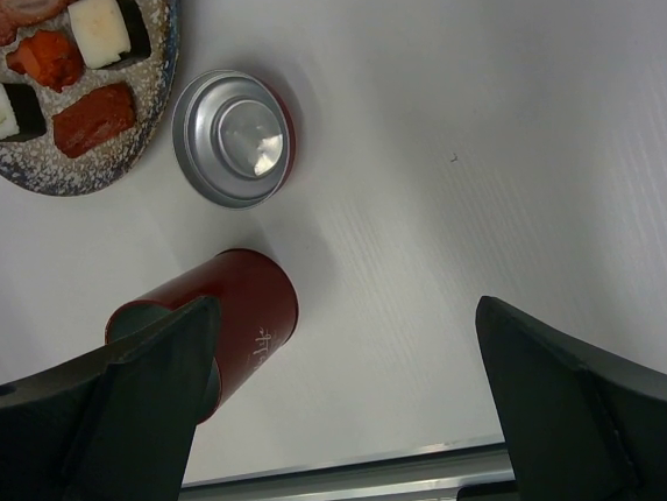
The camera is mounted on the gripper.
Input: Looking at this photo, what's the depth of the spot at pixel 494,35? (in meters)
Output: 0.242 meters.
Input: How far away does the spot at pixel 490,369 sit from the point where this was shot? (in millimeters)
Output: 133 millimeters.
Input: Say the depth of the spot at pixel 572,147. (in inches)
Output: 9.6 inches.
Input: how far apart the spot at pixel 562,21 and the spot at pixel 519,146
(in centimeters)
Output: 6.6 centimeters.
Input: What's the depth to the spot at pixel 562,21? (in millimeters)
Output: 229 millimeters.
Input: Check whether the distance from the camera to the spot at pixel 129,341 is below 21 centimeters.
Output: Yes.
